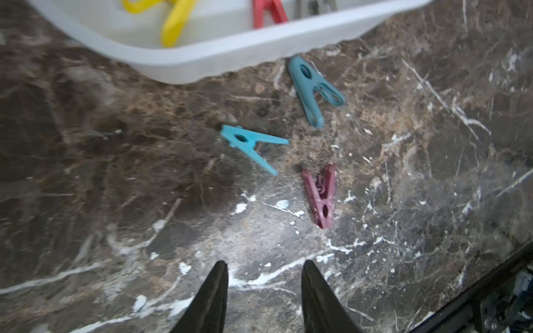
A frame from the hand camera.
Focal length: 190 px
- Hauling the yellow clothespin at (176, 20) over to the purple clothespin at (321, 191), which side of the yellow clothespin at (176, 20) is the trailing side, left or right?
= left
- Pulling the yellow clothespin at (176, 20) toward the side edge of the photo it's farthest from: left or right?
= right
